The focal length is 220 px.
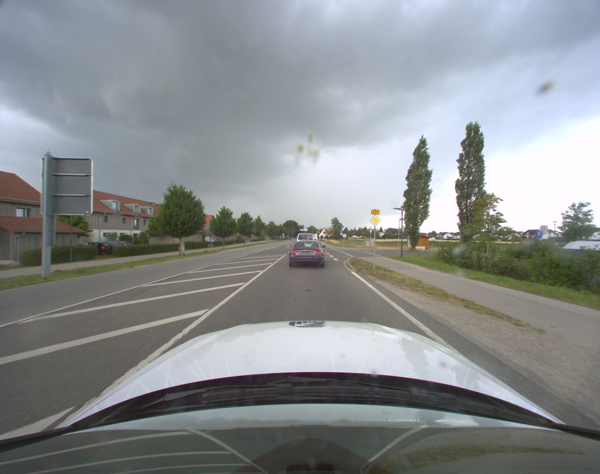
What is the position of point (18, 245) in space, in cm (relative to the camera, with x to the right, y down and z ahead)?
(-2087, 71, 1642)

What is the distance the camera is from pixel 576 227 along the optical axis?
29393 mm

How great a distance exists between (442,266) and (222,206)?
32.3 m

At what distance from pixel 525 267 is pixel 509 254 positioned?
4513mm

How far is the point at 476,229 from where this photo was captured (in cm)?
1570

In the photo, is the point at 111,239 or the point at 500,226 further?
the point at 111,239

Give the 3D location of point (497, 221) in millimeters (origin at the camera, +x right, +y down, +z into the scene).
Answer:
(12958, -944, 15026)

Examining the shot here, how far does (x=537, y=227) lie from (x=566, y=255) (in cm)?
1308

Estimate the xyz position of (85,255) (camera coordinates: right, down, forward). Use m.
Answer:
(-19.13, 1.71, 19.68)

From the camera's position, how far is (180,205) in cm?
2291

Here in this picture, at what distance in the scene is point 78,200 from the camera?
36.9 ft

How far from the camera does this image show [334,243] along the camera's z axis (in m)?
52.5

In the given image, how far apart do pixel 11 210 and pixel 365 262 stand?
134ft

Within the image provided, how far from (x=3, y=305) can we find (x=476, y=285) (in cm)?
1355

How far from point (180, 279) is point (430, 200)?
31029 millimetres

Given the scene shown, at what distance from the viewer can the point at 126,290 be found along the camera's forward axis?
6586 millimetres

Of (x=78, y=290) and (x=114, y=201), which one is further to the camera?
(x=114, y=201)

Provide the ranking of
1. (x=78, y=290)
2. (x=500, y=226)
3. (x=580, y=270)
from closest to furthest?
(x=78, y=290) < (x=580, y=270) < (x=500, y=226)

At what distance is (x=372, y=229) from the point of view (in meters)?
32.7

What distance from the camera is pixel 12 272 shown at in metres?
13.2

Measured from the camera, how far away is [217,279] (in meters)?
8.36

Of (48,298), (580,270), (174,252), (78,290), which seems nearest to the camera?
(48,298)

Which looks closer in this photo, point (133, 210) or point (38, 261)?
point (38, 261)
